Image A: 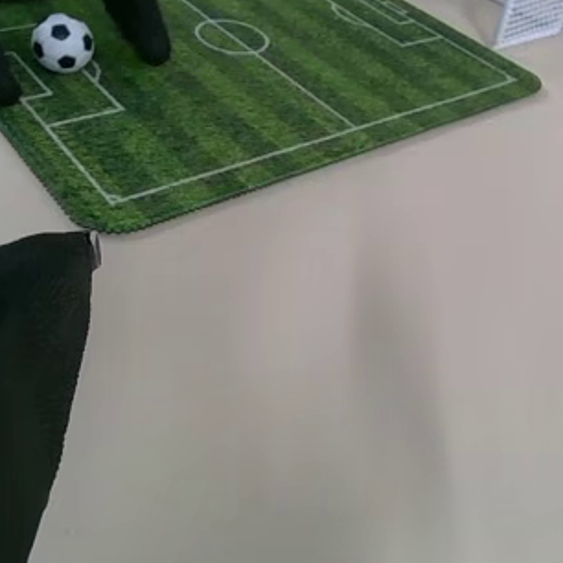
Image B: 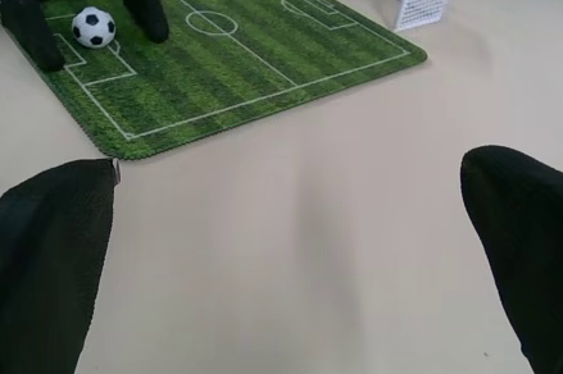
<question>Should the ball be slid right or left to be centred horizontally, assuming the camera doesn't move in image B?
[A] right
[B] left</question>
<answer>A</answer>
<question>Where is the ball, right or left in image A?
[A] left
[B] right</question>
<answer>A</answer>
